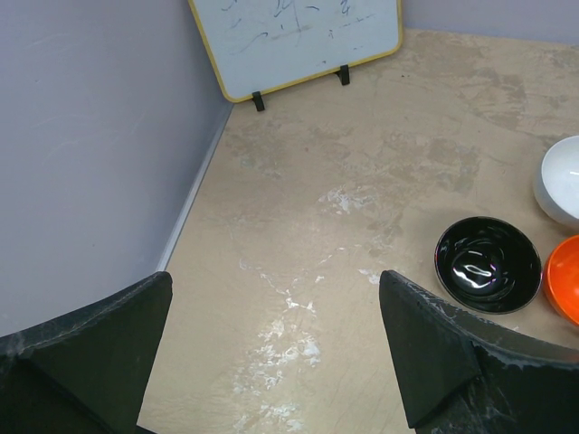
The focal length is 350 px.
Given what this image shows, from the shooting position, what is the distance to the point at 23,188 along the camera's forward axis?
329mm

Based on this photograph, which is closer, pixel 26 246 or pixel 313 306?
pixel 26 246

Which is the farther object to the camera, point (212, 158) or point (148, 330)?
point (212, 158)

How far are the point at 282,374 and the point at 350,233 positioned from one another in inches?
7.94

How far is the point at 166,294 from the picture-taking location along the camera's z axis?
0.471 feet

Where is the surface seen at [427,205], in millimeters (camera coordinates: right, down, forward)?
(184, -20, 484)

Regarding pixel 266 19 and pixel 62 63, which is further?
pixel 266 19

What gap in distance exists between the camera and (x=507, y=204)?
1.539ft

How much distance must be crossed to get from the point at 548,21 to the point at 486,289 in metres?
0.436

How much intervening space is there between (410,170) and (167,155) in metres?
0.354

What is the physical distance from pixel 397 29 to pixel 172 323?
55.3 cm

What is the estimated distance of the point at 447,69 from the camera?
562mm

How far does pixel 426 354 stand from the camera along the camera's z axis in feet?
0.318

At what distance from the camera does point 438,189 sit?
0.491m

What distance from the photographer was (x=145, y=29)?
1.403ft

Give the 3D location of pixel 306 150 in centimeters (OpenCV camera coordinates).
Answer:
(1.9, -10.7, 54.1)

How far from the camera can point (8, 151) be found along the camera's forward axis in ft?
1.019

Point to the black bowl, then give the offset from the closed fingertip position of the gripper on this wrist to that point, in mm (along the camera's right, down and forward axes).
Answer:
[483, 263], offset (240, 28, 278)
